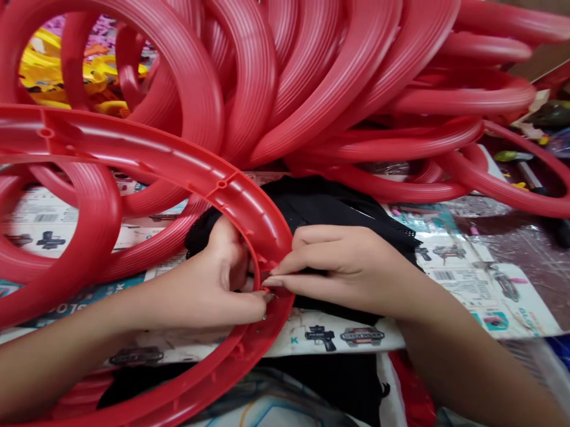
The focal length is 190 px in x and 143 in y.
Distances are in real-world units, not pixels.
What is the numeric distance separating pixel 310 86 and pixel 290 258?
212mm

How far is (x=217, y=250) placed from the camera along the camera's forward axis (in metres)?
0.134

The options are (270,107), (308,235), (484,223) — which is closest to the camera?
(308,235)

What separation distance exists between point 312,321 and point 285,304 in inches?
2.97

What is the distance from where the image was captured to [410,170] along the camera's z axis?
1.197 ft

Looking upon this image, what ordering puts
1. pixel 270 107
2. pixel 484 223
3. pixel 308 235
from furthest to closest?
pixel 484 223, pixel 270 107, pixel 308 235

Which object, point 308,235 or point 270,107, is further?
point 270,107

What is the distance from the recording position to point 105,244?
0.188m

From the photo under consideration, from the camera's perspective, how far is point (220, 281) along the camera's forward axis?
12.7 centimetres

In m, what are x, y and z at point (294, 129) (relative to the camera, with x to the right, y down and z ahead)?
(0.008, -0.109, 0.189)

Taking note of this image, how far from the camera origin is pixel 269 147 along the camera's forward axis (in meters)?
0.202

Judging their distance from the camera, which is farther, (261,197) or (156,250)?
(156,250)

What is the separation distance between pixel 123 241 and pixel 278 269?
0.721 ft

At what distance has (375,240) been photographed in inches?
5.05

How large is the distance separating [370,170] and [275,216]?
272mm

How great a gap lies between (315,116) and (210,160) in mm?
116

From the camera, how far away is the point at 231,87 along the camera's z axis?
0.600ft

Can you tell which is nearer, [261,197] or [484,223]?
[261,197]

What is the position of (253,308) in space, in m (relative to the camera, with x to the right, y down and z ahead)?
(-0.021, 0.080, 0.120)

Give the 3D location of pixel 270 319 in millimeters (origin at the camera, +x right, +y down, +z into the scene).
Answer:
(-13, 121, 164)

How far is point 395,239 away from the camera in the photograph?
0.255 meters

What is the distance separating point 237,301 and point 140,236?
0.197 meters

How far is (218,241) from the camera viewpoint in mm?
138
